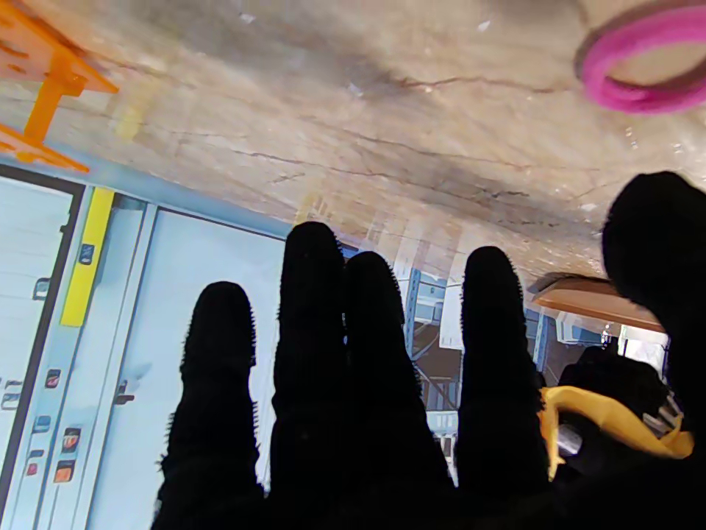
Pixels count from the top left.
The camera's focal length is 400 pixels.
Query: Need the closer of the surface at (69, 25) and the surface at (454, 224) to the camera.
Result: the surface at (69, 25)
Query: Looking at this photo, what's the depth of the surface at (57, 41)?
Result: 18.7 cm
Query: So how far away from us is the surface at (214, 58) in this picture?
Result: 17.1 cm
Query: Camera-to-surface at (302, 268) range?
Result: 11.3 cm
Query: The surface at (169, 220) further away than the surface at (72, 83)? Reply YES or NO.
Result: YES
